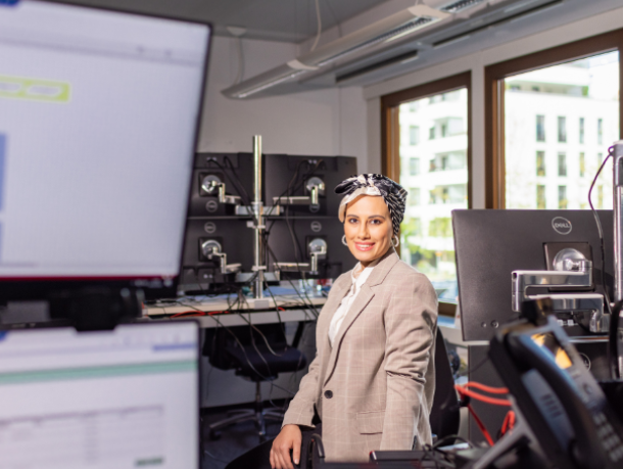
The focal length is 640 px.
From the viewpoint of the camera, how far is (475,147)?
4.77 meters

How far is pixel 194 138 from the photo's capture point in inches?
25.3

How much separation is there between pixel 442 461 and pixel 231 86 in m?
5.30

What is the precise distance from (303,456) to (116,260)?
1172 millimetres

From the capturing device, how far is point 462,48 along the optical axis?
474cm

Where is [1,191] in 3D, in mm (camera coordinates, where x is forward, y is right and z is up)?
(591, -283, 39)

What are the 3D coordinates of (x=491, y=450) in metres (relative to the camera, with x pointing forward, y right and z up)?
(0.75, 0.21, -0.26)

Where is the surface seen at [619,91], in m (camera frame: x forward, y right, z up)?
(3.68, 1.81, 0.84)

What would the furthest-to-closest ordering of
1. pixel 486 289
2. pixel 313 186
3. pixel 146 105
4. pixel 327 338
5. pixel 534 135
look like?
1. pixel 534 135
2. pixel 313 186
3. pixel 327 338
4. pixel 486 289
5. pixel 146 105

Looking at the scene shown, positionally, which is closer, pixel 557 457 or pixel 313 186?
pixel 557 457

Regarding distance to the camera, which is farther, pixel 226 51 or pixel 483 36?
pixel 226 51

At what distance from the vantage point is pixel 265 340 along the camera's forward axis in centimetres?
384

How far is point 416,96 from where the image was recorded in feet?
18.0

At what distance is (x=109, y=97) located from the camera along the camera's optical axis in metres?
0.61

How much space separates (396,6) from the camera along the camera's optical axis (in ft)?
16.0

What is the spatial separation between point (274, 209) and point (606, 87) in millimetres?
2187

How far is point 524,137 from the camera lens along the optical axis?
14.8 feet

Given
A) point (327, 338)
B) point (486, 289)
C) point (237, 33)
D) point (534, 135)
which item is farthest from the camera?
point (237, 33)

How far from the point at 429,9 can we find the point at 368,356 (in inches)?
84.2

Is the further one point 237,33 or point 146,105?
point 237,33

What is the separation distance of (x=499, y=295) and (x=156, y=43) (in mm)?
1101

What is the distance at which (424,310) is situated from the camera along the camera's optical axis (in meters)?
1.71

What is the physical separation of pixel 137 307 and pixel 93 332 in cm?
5
